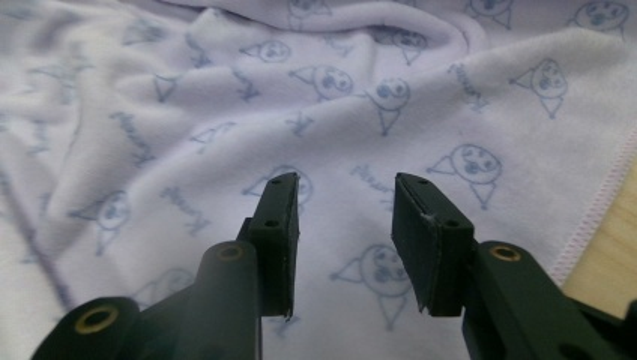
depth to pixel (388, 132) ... 16.4 cm
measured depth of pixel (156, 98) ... 17.7 cm
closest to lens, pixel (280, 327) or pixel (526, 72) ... pixel (280, 327)
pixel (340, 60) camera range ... 18.7 cm
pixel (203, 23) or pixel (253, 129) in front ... pixel (253, 129)
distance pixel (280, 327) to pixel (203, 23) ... 18.2 cm
